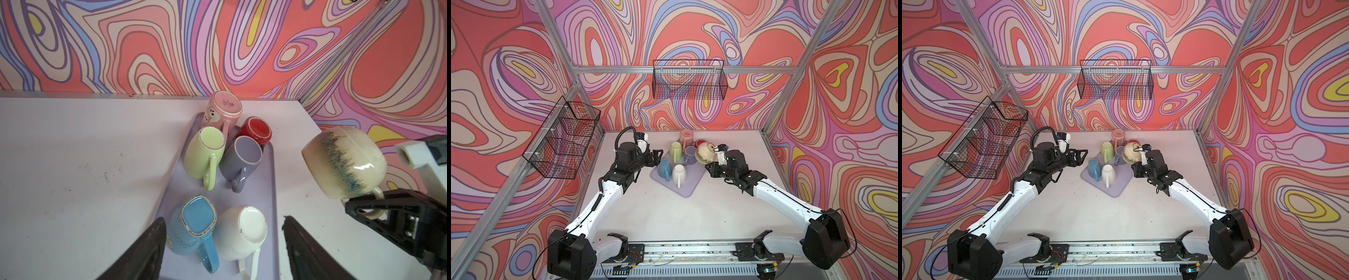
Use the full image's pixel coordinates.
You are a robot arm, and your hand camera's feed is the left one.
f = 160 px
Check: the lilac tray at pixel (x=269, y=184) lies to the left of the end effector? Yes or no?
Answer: no
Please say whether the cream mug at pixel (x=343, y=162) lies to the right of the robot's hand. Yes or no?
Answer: yes
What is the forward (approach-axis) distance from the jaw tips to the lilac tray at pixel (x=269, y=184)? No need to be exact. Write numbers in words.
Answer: eleven inches
